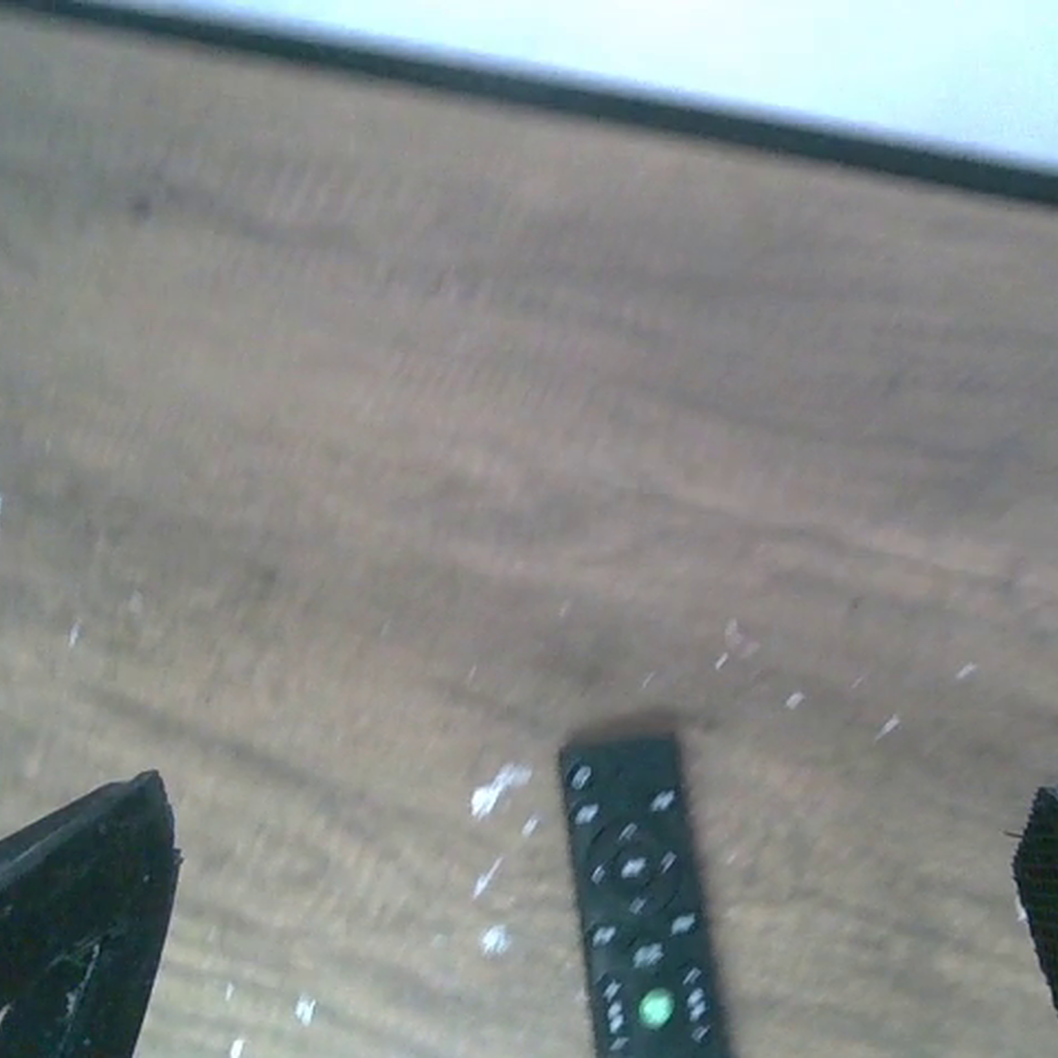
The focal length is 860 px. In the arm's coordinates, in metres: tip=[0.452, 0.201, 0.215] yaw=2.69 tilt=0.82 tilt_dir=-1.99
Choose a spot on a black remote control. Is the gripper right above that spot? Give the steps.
Black remote control: at (649, 953)
Where the gripper would land: (630, 858)
Offset right in the picture ≈ 0.005 m
Offset up in the picture ≈ -0.027 m
Picture right, in the arm's axes = (cos(yaw), sin(yaw)) = (cos(2.69), sin(2.69)) = (-0.900, 0.436)
Picture up, in the arm's axes = (-sin(yaw), cos(yaw)) = (-0.436, -0.900)
Move = offset right * picture right + offset up * picture up = 0.005 * (-0.900, 0.436) + (-0.027) * (-0.436, -0.900) = (0.007, 0.026) m
Goal = tip + move = (0.452, 0.201) + (0.007, 0.026) = (0.459, 0.227) m
Length of the move = sqrt(0.007^2 + 0.026^2) = 0.027 m
Lined up (within 0.02 m)? 0.027 >= 0.02, so no
